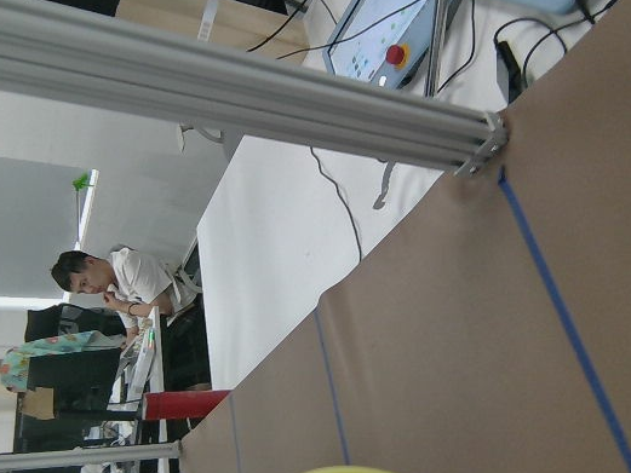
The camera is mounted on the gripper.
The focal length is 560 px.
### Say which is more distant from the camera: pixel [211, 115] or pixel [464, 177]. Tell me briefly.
Pixel [464, 177] is further away.

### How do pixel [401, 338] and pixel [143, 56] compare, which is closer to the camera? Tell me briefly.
The nearer one is pixel [143, 56].

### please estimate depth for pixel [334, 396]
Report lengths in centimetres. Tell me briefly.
I'd estimate 80.1 cm.

